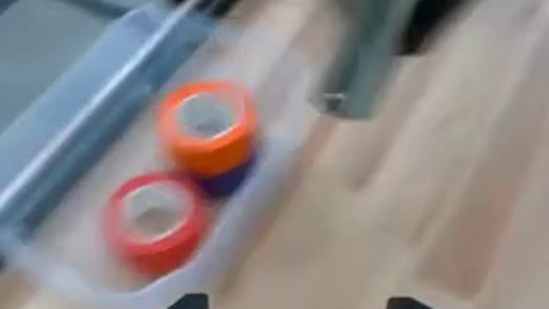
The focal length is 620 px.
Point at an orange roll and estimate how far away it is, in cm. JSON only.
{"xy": [208, 111], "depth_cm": 41.4}
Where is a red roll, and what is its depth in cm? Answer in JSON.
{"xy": [157, 210], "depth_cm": 41.3}
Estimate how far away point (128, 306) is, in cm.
38.8
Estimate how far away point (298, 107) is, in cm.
47.6
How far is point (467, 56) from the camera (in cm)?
50.0
